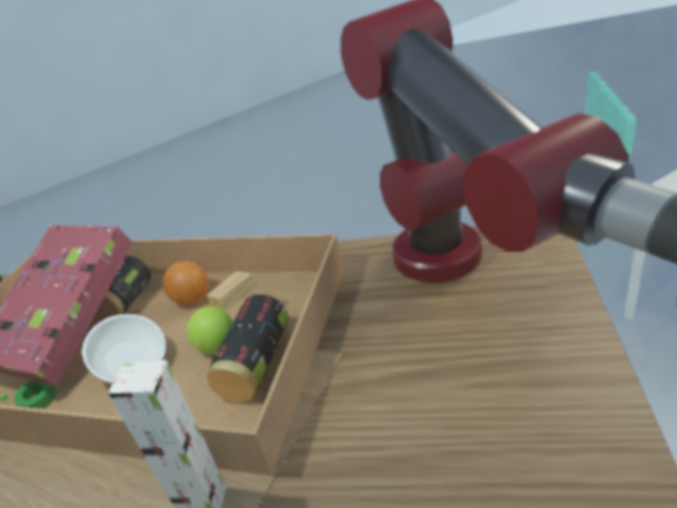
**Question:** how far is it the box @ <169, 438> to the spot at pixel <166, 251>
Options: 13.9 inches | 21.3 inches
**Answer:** 21.3 inches

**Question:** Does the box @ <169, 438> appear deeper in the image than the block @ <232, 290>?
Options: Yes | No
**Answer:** No

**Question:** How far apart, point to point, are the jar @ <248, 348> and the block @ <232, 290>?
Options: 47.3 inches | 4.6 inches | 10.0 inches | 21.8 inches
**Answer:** 4.6 inches

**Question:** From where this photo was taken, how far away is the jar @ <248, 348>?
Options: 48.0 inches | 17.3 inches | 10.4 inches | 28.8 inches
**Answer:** 28.8 inches

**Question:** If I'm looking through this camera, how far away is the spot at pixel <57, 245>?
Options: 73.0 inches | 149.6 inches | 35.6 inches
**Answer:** 35.6 inches

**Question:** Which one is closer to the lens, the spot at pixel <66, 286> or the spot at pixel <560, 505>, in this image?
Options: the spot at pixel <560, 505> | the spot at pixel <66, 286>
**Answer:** the spot at pixel <560, 505>

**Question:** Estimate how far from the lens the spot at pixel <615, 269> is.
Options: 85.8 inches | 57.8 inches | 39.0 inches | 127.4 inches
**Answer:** 85.8 inches

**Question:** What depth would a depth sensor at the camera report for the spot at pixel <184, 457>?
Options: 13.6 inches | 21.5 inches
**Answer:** 21.5 inches

